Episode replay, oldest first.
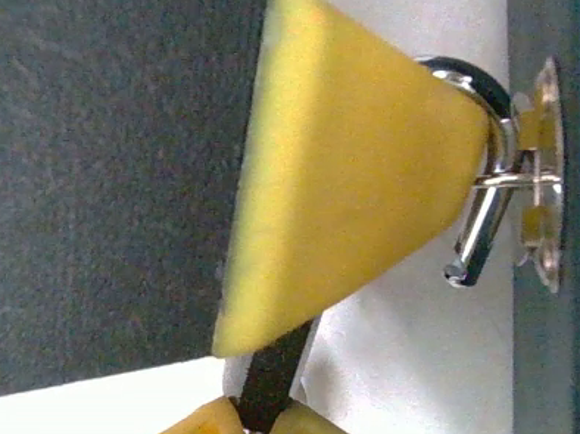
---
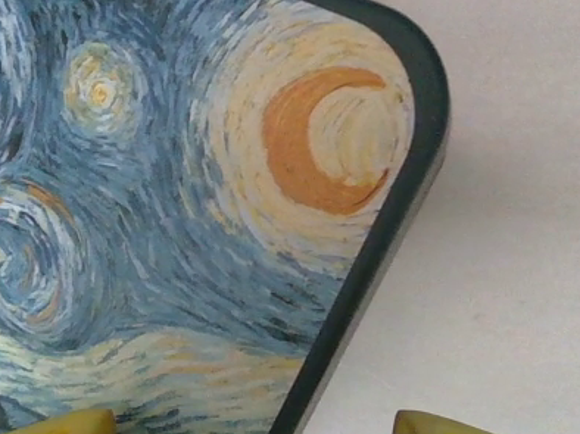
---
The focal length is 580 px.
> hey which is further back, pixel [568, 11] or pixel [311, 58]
pixel [568, 11]
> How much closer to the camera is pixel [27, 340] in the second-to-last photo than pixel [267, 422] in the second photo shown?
3.2 cm
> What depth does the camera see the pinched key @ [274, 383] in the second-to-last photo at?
about 8.7 cm
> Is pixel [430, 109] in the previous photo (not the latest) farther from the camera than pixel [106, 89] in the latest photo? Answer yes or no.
no
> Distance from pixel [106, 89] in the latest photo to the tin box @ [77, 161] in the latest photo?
about 1.2 cm
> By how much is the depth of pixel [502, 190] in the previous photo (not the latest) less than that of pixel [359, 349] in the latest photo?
7.5 cm
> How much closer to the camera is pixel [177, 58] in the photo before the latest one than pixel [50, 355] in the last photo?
4.8 cm
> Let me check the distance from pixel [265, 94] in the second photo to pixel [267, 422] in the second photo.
about 4.7 cm
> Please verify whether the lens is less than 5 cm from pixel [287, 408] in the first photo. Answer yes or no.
no
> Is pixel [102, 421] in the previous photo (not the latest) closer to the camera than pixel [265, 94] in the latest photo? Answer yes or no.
no
